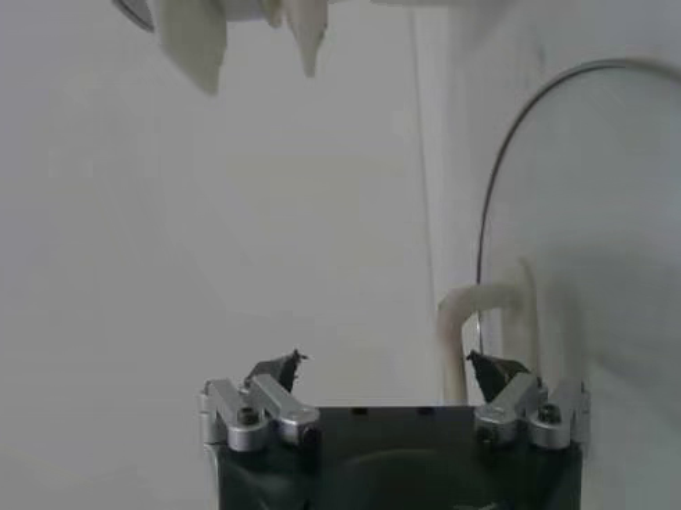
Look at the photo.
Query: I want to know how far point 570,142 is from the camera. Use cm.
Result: 21.8
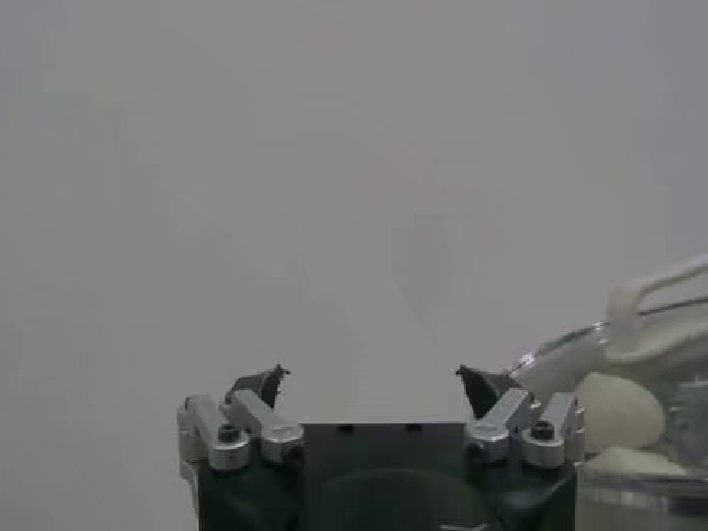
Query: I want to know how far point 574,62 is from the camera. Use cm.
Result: 60.2
